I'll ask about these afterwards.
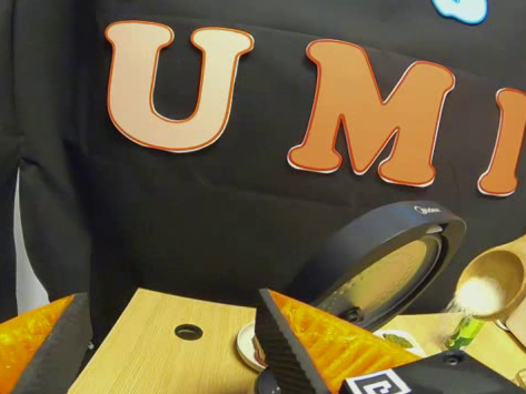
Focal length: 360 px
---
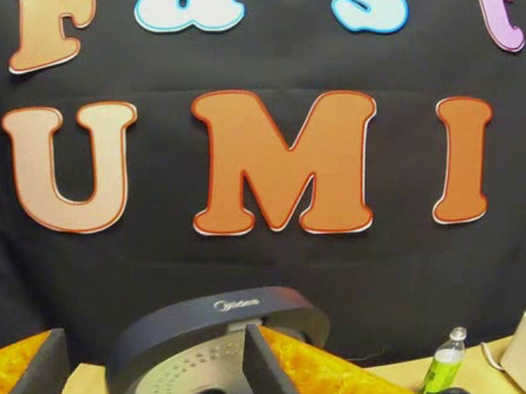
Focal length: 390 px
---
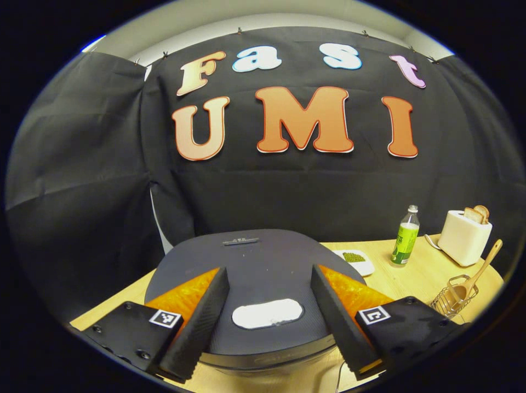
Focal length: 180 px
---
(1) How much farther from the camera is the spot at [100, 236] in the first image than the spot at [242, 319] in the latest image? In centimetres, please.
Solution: 83.9 centimetres
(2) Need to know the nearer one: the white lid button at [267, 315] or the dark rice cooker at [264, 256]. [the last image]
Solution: The white lid button
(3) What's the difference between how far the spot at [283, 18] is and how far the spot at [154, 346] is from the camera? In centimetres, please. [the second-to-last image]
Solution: 45.8 centimetres
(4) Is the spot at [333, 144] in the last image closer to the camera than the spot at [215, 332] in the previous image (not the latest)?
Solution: No
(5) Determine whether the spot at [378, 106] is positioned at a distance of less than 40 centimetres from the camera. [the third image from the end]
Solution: No
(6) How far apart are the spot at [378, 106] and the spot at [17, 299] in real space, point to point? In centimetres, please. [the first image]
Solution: 115.7 centimetres
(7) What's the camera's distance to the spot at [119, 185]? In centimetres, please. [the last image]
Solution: 66.2 centimetres
